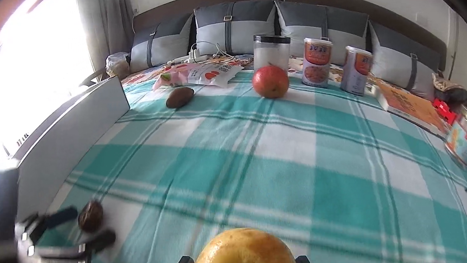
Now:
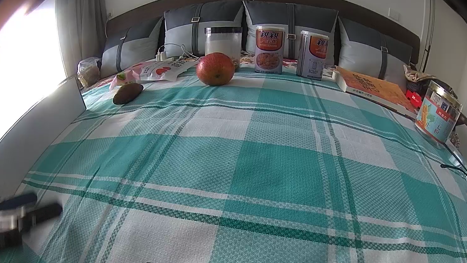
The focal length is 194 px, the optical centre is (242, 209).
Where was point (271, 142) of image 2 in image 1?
[337, 170]
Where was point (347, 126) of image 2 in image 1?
[392, 153]
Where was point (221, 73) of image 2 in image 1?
[277, 87]
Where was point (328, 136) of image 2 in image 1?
[379, 166]
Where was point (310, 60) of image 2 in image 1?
[354, 76]
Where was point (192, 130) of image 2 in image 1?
[266, 150]
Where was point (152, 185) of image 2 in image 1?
[241, 206]
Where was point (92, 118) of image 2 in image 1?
[142, 121]
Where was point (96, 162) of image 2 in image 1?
[167, 173]
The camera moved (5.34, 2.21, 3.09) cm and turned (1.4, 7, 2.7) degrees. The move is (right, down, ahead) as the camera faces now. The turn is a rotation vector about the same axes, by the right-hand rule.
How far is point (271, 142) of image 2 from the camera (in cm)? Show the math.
In image 1: (337, 170)
Lens distortion: too large to triangulate
Depth by eye ~ 18.4 cm
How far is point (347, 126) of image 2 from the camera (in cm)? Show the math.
In image 1: (392, 153)
Lens distortion: too large to triangulate
Depth by eye ~ 21.6 cm
